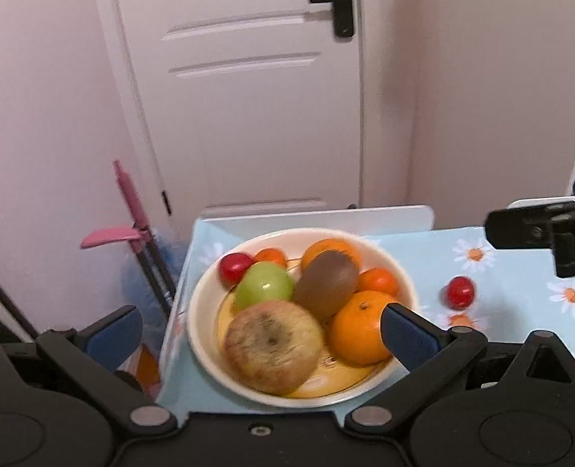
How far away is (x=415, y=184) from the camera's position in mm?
1358

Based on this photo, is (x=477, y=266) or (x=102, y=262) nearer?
(x=477, y=266)

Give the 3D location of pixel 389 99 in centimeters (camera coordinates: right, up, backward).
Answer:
(35.8, 46.0, -121.3)

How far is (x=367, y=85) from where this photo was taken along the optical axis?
3.878 ft

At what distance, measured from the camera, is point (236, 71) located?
1.15m

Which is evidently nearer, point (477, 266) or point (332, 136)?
point (477, 266)

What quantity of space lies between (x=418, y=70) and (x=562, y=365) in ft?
4.16

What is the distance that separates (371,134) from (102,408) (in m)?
1.34

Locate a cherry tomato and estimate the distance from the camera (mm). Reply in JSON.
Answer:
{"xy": [460, 291], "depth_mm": 336}

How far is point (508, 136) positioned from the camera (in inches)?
26.31

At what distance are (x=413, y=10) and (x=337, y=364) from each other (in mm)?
1150

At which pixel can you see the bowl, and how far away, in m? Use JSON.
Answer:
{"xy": [313, 387], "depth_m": 0.289}

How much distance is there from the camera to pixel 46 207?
0.77 m

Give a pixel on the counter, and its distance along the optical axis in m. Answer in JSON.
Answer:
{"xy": [542, 322], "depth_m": 0.316}

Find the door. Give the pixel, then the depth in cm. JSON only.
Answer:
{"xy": [245, 41], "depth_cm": 108.4}

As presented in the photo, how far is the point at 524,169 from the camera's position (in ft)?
2.04

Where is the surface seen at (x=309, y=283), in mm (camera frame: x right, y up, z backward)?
(18, -40, -300)

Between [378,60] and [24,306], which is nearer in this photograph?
[24,306]

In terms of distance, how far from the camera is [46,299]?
743 mm

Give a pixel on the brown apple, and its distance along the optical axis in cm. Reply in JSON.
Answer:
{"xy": [273, 346], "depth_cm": 25.9}

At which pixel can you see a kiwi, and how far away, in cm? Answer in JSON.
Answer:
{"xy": [326, 284], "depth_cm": 29.5}

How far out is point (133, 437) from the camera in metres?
0.06

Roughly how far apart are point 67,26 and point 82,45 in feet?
0.30
